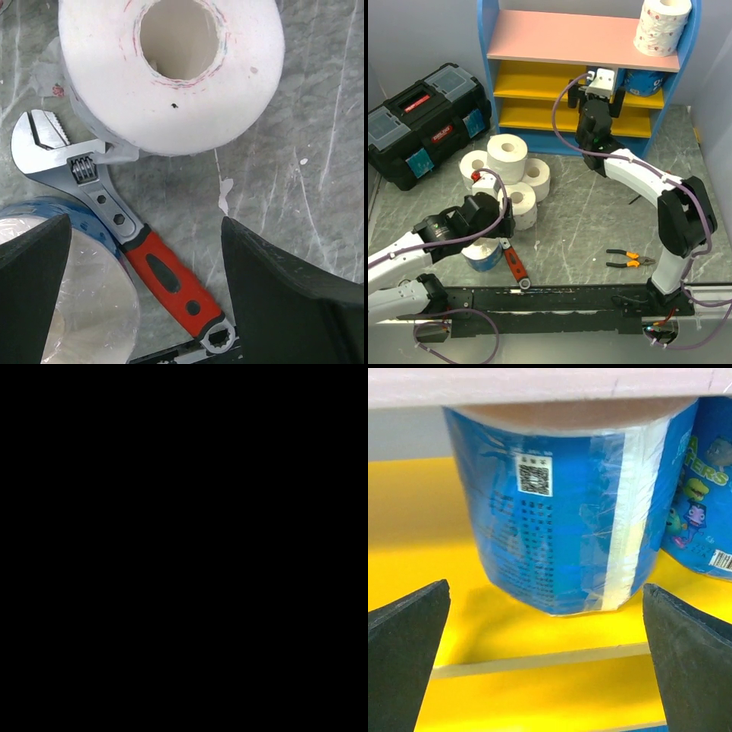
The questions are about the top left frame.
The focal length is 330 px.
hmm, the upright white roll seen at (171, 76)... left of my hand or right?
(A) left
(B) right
B
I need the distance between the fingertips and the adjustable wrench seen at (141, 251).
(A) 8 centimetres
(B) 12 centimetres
B
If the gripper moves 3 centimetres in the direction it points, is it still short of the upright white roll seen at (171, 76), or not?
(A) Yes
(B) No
A
